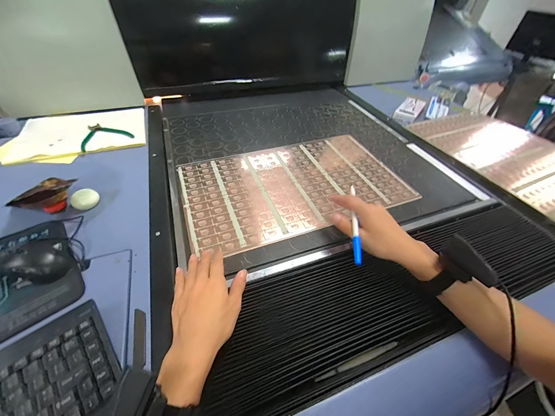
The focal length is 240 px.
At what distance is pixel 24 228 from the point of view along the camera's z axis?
18.48 inches

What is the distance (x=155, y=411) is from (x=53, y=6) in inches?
42.10

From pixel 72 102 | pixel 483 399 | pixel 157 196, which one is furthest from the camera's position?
pixel 72 102

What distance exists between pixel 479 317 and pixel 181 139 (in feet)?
2.434

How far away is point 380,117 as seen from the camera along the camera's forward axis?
0.837m

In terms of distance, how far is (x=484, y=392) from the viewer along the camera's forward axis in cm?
33.3

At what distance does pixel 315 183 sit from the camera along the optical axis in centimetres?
57.9

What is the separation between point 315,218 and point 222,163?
0.283 metres

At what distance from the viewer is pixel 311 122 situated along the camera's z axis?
2.624 feet

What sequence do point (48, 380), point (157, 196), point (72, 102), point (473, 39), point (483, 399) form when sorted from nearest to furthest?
point (48, 380) < point (483, 399) < point (157, 196) < point (72, 102) < point (473, 39)

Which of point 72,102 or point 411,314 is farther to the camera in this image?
point 72,102

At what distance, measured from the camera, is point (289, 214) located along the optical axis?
19.90 inches

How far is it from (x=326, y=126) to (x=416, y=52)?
68.2cm

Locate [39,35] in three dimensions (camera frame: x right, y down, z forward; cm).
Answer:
(-70.2, -50.8, 71.3)

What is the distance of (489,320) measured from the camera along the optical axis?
32.3 centimetres

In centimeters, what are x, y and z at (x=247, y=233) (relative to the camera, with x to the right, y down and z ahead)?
(-5.9, 5.0, 46.7)

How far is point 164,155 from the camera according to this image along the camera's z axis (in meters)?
0.623

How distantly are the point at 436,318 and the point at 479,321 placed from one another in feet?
0.165

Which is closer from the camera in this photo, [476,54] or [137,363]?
[137,363]

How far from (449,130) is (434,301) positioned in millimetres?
637

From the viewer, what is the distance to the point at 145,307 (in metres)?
0.358

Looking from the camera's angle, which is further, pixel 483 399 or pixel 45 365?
pixel 483 399

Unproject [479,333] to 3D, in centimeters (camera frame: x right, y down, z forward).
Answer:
(28.2, 17.5, 33.7)
